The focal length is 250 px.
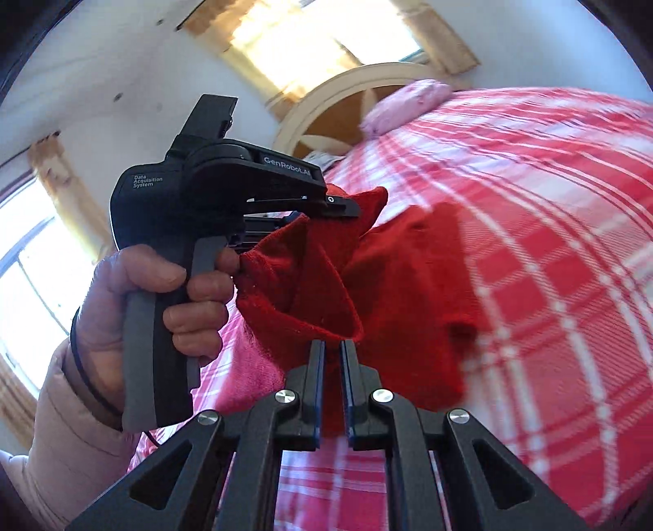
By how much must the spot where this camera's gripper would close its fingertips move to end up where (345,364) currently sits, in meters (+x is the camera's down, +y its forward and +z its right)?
(-0.002, -0.030, 0.006)

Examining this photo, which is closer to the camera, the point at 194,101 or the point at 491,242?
the point at 491,242

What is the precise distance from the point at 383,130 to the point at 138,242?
1362 mm

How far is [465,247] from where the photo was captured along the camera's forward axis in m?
0.191

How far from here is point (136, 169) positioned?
0.085 metres

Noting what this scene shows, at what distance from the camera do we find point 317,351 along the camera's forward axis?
4.20 inches

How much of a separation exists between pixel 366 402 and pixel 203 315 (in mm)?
90

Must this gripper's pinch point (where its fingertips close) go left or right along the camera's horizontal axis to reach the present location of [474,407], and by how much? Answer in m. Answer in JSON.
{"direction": "right", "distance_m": 0.078}

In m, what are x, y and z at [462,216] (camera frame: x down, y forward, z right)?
(-0.067, 0.230, 0.139)

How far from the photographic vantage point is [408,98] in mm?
1048

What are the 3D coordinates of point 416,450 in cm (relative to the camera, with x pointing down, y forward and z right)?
(4.5, 5.3, 2.3)

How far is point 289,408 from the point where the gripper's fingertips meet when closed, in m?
0.058

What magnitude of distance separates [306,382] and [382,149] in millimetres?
985

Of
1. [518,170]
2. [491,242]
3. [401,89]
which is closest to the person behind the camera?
[491,242]

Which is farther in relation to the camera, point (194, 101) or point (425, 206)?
point (194, 101)

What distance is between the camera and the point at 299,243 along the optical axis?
0.174 meters

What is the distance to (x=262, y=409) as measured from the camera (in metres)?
0.070

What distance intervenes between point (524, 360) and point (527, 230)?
0.111 metres

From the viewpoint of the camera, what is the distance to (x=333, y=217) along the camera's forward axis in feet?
0.623

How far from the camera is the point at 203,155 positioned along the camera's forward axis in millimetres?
92

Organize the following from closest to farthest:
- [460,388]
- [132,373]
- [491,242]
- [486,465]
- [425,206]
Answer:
[486,465]
[132,373]
[460,388]
[491,242]
[425,206]

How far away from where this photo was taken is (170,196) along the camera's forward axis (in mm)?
93

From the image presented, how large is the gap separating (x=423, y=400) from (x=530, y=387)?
0.062 m

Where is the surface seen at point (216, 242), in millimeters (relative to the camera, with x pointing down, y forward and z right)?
(-22, 132, -64)

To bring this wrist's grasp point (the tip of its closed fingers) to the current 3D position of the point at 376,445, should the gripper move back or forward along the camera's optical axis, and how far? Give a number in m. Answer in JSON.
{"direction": "back", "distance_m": 0.064}

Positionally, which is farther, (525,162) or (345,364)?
(525,162)

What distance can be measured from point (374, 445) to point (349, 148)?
1.896 meters
